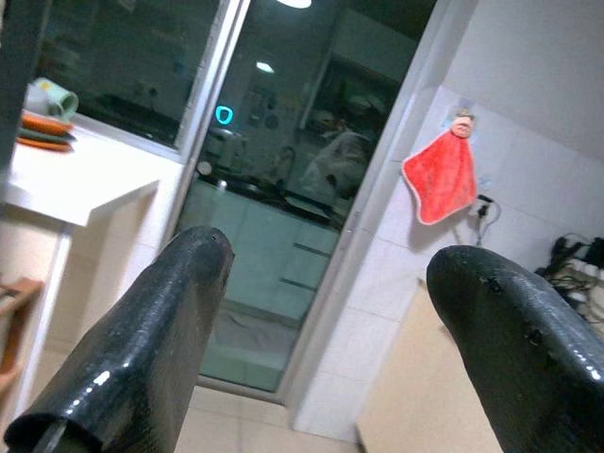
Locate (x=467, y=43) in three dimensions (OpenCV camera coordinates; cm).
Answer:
(47.1, -50.2, 106.0)

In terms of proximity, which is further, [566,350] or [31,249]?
[31,249]

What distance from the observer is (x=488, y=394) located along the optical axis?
79mm

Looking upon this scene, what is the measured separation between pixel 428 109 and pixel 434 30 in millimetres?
258

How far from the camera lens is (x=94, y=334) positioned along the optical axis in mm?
61

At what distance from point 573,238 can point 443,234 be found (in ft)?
1.205

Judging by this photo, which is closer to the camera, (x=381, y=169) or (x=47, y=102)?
(x=47, y=102)

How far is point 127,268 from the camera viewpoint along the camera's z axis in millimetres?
1059

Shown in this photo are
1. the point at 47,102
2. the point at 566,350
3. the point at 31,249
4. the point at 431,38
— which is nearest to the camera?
the point at 566,350

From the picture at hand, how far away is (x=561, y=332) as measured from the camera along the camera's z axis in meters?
0.063

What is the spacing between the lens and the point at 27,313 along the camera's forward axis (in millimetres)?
613

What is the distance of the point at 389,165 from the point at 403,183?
0.312 feet

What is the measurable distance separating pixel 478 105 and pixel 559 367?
46.54 inches

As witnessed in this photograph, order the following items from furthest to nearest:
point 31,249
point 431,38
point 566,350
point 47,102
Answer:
point 431,38 > point 47,102 > point 31,249 > point 566,350

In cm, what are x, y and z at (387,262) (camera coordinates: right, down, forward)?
(27.5, 11.2, 117.9)

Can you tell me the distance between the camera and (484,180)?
111.8 centimetres

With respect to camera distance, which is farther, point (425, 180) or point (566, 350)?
point (425, 180)

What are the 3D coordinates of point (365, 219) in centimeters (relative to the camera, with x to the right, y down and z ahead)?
(21.9, -2.1, 123.7)

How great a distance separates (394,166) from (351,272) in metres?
0.354

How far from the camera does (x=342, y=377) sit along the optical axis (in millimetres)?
1248

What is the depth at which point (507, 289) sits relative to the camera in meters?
0.074

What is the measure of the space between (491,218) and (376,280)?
0.382 m

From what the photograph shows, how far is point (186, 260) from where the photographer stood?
0.260 ft
